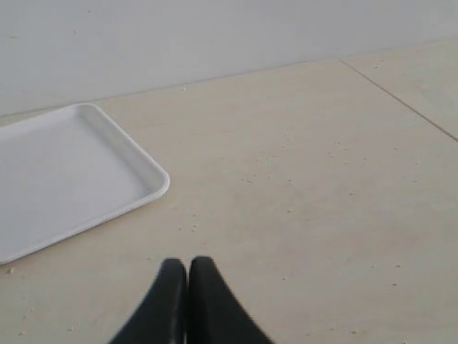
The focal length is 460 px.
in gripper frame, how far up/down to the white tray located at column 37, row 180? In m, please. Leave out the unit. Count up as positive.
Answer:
-0.12
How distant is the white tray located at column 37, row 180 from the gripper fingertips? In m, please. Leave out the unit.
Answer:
0.42
